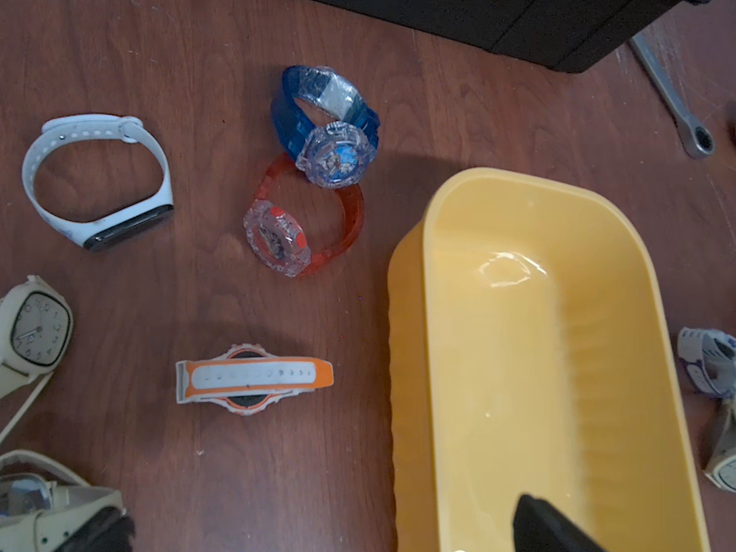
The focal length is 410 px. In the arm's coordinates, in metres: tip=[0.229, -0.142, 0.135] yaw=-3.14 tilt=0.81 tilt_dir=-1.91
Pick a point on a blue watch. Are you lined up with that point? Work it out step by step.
Blue watch: pixel (333, 152)
Going straight down, the gripper lands at: (249, 452)
Error right in the image ~ 0.031 m
Error up in the image ~ 0.144 m
Image right, in the arm's axes = (cos(yaw), sin(yaw)) = (cos(-3.14), sin(-3.14)) = (-1.000, -0.002)
Image up, in the arm's axes = (-sin(yaw), cos(yaw)) = (0.002, -1.000)
Move = error right * image right + error up * image up = 0.031 * (-1.000, -0.002) + 0.144 * (0.002, -1.000) = (-0.031, -0.144) m
Target = tip + move = (0.229, -0.142) + (-0.031, -0.144) = (0.198, -0.286) m
Distance to move = sqrt((-0.031)**2 + (-0.144)**2) = 0.147 m
Lined up (within 0.02 m)? 0.147 >= 0.02, so no
